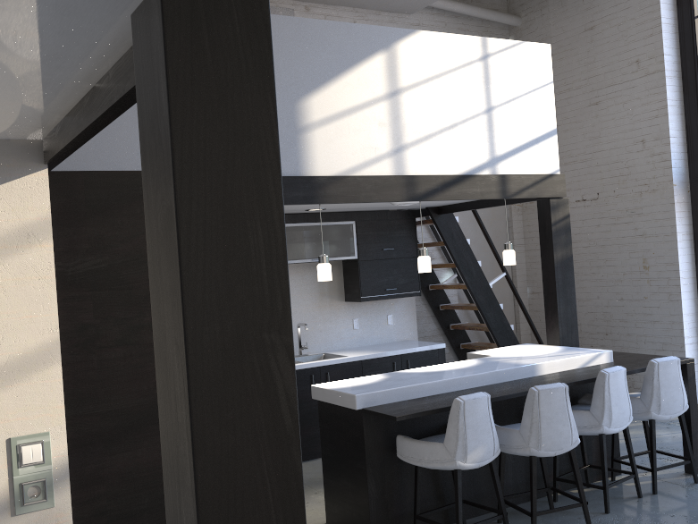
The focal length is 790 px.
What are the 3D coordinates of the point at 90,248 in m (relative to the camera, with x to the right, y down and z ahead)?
(-0.93, -0.05, 2.89)

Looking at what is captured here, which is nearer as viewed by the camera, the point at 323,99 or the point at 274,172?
the point at 274,172

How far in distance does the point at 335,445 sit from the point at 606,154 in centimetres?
510

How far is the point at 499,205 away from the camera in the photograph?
7.31 meters

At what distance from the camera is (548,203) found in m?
6.56

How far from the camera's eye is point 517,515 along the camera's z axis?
5320 mm

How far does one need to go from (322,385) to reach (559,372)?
1.76 meters

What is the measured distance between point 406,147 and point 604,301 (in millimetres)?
4081

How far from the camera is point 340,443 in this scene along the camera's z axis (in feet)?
17.2

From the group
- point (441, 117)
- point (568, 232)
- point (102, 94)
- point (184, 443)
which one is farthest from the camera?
point (568, 232)

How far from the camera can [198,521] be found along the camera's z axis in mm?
1076

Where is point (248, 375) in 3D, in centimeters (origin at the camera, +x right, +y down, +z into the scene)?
(-14, 16, 112)

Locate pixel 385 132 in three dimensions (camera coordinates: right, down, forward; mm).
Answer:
(269, -946, 5788)

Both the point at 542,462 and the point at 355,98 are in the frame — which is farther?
the point at 355,98

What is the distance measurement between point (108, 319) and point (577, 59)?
293 inches

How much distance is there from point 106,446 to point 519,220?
7764mm

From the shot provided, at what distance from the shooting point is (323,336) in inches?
319

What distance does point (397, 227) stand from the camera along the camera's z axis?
818 centimetres

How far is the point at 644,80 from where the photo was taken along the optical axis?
8.17 meters

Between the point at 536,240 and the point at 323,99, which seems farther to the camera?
the point at 536,240

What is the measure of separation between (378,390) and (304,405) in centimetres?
231

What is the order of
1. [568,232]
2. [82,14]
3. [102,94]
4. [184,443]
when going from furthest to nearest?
1. [568,232]
2. [102,94]
3. [82,14]
4. [184,443]

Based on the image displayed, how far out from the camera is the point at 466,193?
610cm
